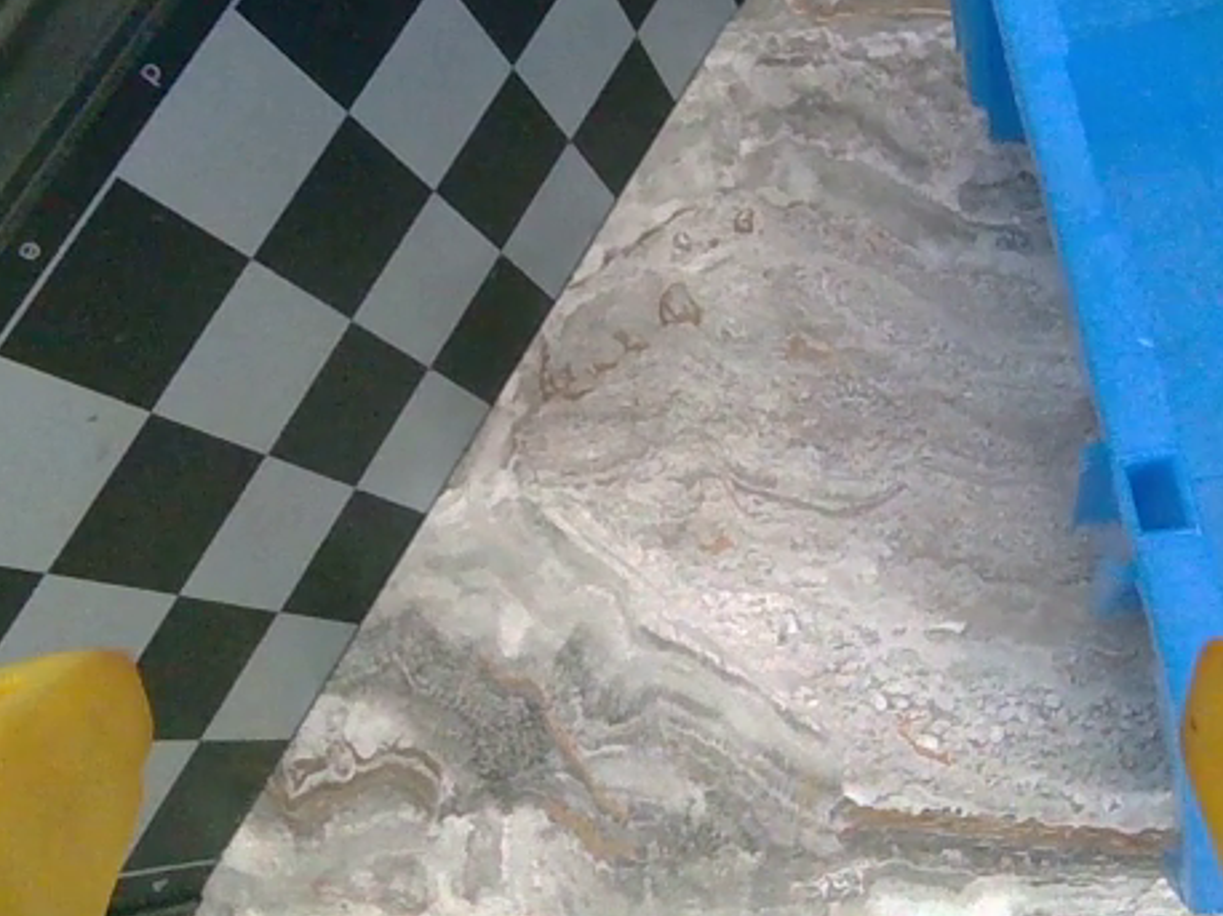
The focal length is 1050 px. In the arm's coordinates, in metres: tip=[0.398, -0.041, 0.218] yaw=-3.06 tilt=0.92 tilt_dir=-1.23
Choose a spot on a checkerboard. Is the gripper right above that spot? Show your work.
Checkerboard: pixel (311, 204)
Going straight down, the gripper lands at: (905, 762)
Error right in the image ≈ -0.111 m
Error up in the image ≈ 0.115 m
Image right, in the arm's axes = (cos(yaw), sin(yaw)) = (cos(-3.06), sin(-3.06)) = (-0.997, -0.082)
Image up, in the arm's axes = (-sin(yaw), cos(yaw)) = (0.082, -0.997)
Move = error right × image right + error up × image up = -0.111 × (-0.997, -0.082) + 0.115 × (0.082, -0.997) = (0.120, -0.106) m
Target = tip + move = (0.398, -0.041) + (0.120, -0.106) = (0.518, -0.147) m
Length of the move = √(0.120² + (-0.106)²) = 0.160 m
Lined up (within 0.02 m)? 0.160 ≥ 0.02, so no
